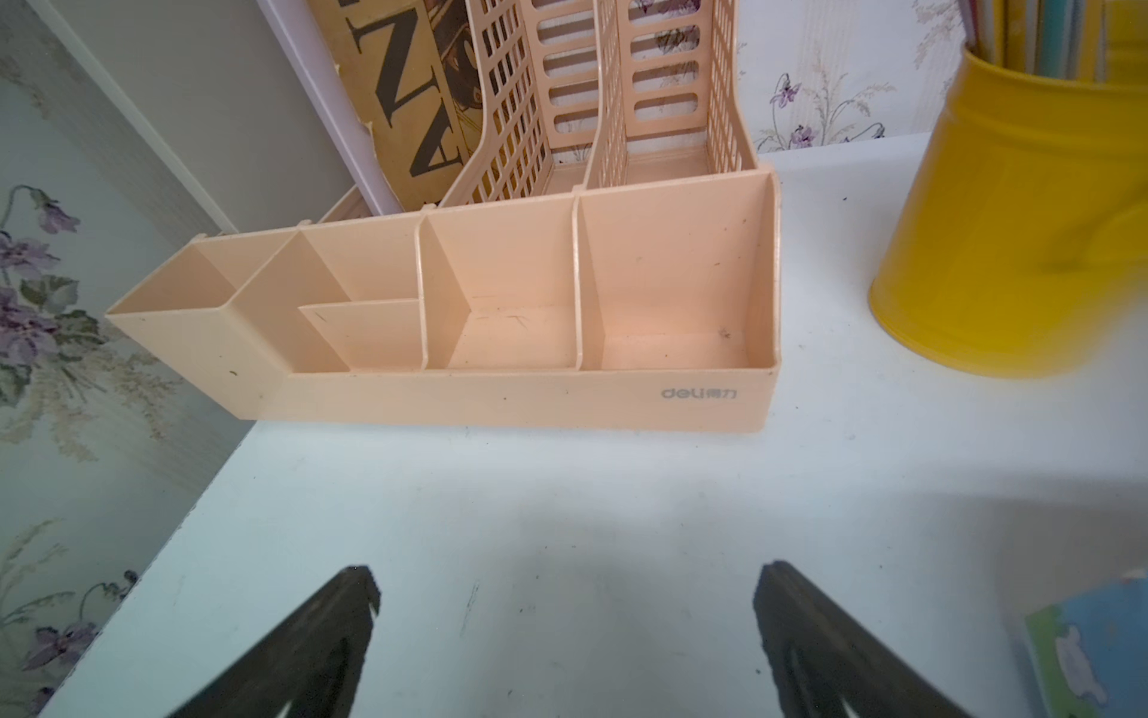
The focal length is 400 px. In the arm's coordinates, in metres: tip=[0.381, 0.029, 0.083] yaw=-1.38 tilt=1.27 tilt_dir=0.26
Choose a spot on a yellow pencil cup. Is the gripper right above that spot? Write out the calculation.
Yellow pencil cup: pixel (1023, 216)
Spot straight below the gripper: (607, 657)
Error right in the picture ≈ 0.171 m
Error up in the picture ≈ 0.105 m
Picture right, in the arm's axes = (cos(yaw), sin(yaw)) = (cos(-1.38), sin(-1.38)) = (0.190, -0.982)
Picture up, in the arm's axes = (-sin(yaw), cos(yaw)) = (0.982, 0.190)
Move = error right × picture right + error up × picture up = 0.171 × (0.190, -0.982) + 0.105 × (0.982, 0.190) = (0.136, -0.148) m
Goal = tip + move = (0.381, 0.029) + (0.136, -0.148) = (0.517, -0.119) m
Length of the move = √(0.136² + (-0.148)²) = 0.201 m
Lined up (within 0.02 m)? 0.201 ≥ 0.02, so no
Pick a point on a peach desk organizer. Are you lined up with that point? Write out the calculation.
Peach desk organizer: pixel (497, 312)
Spot straight below the gripper: (607, 657)
Error right in the picture ≈ -0.050 m
Error up in the picture ≈ 0.154 m
Picture right, in the arm's axes = (cos(yaw), sin(yaw)) = (cos(-1.38), sin(-1.38)) = (0.190, -0.982)
Picture up, in the arm's axes = (-sin(yaw), cos(yaw)) = (0.982, 0.190)
Move = error right × picture right + error up × picture up = -0.050 × (0.190, -0.982) + 0.154 × (0.982, 0.190) = (0.142, 0.078) m
Goal = tip + move = (0.381, 0.029) + (0.142, 0.078) = (0.523, 0.107) m
Length of the move = √(0.142² + 0.078²) = 0.162 m
Lined up (within 0.02 m)? 0.162 ≥ 0.02, so no
